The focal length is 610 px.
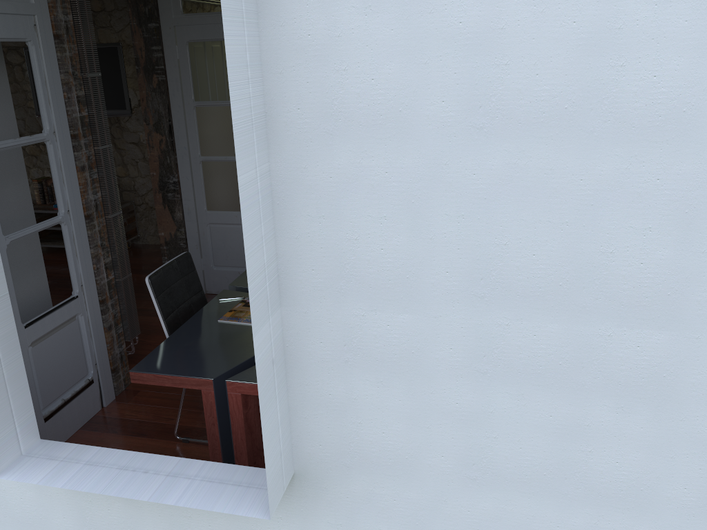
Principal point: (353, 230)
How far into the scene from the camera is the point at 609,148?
1437mm

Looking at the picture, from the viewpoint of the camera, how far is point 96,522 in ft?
7.26

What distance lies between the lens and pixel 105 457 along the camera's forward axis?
6.72ft

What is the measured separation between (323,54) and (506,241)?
66 cm

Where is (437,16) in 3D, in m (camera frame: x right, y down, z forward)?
(0.20, -0.51, 1.44)

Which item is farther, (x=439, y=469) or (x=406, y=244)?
(x=439, y=469)

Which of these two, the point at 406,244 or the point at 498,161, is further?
the point at 406,244

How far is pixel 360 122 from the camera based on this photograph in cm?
156

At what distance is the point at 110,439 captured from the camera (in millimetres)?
3284

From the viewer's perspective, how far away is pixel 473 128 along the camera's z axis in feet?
4.92

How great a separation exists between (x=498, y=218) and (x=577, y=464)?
0.74 metres

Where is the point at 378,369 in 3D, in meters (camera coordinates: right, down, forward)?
(0.07, 0.40, 1.75)

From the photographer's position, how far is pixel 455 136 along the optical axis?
4.97 feet

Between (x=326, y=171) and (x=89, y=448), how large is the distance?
132 cm

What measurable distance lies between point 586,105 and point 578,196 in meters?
0.22

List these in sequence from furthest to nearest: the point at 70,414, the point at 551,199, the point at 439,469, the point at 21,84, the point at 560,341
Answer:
the point at 21,84 → the point at 70,414 → the point at 439,469 → the point at 560,341 → the point at 551,199

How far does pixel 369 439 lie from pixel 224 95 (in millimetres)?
3472

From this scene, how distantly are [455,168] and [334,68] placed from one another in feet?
1.29

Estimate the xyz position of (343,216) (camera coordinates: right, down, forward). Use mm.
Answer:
(-27, -39, 1645)

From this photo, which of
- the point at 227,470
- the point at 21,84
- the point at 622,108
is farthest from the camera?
the point at 21,84

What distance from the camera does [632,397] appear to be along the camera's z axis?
1.60 meters

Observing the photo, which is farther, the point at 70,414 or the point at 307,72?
the point at 70,414

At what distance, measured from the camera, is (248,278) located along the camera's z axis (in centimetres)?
154
